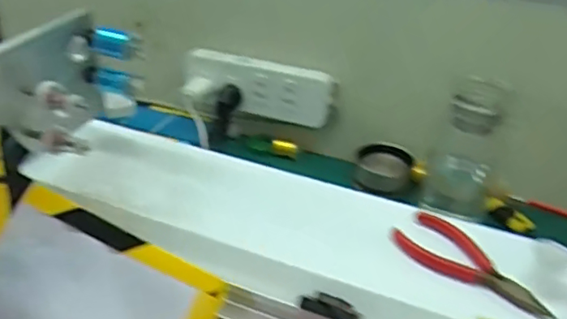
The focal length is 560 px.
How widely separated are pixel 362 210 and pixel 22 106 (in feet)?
1.012

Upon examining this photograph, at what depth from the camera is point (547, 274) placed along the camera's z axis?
0.415m

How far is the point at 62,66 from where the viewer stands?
0.487 meters

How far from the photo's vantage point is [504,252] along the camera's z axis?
1.416ft

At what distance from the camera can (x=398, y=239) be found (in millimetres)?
445

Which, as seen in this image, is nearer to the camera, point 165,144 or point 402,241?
point 402,241

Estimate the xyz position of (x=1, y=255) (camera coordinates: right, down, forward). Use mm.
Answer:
(-218, 74, 427)

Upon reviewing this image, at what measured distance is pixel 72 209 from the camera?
1.437ft

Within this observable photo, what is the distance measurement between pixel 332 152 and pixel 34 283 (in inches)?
17.88

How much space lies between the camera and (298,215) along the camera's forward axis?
493 mm

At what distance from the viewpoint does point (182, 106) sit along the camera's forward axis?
821 millimetres

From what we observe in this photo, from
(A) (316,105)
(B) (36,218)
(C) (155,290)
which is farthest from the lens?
(A) (316,105)

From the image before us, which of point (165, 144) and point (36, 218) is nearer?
point (36, 218)

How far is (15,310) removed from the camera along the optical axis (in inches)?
15.94

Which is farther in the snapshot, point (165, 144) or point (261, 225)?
point (165, 144)

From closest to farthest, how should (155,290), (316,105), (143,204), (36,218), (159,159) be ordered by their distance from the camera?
(155,290)
(36,218)
(143,204)
(159,159)
(316,105)

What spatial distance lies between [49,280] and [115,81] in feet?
0.639

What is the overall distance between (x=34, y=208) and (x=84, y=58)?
0.158 meters

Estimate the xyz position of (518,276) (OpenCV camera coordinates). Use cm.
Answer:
(17.4, 8.6, 41.8)

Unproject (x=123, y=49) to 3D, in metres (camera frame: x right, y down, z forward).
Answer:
(-0.142, -0.098, 0.496)

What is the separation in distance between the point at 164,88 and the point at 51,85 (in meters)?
0.399

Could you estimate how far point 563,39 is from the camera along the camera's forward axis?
30.16 inches

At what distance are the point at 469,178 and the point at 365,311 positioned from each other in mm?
300
